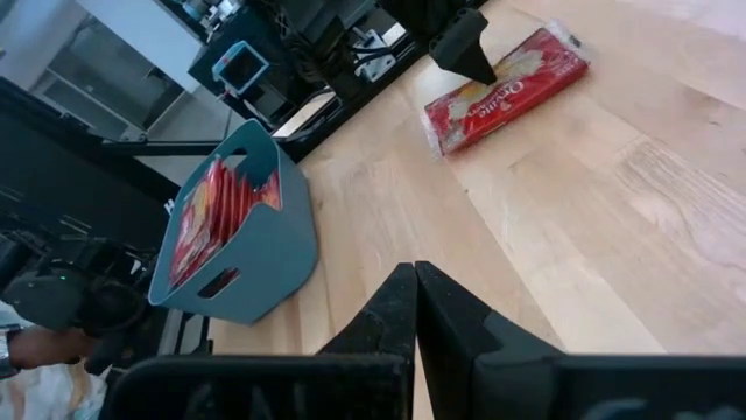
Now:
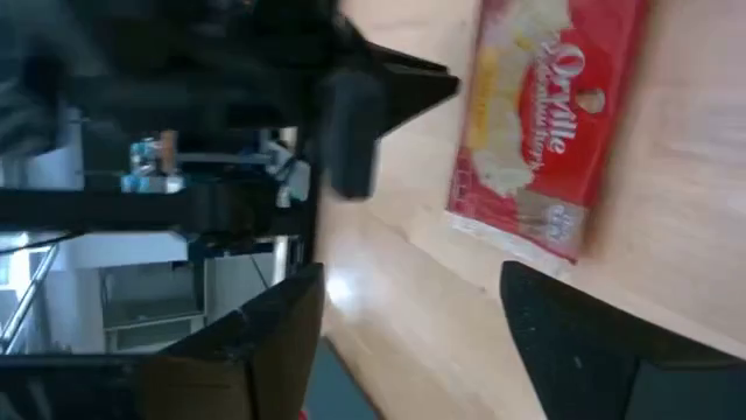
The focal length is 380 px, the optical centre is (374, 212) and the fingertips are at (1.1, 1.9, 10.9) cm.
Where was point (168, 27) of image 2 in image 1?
out of view
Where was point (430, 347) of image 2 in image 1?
[401, 222]
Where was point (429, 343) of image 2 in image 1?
[402, 218]
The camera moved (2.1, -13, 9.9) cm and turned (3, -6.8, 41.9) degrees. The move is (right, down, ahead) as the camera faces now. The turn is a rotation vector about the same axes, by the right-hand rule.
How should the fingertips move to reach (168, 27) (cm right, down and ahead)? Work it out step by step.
Match in image 1: out of view, so can't triangulate
Depth ~ 15.1 cm
Right of the camera ~ -8.3 cm
Down from the camera ~ -7.5 cm
Offset = (right, down, depth) - fingertips = (-8.3, -7.5, 15.1) - (1.1, 1.9, 10.9) = (-9.4, -9.4, 4.2) cm
Between the fingers? no
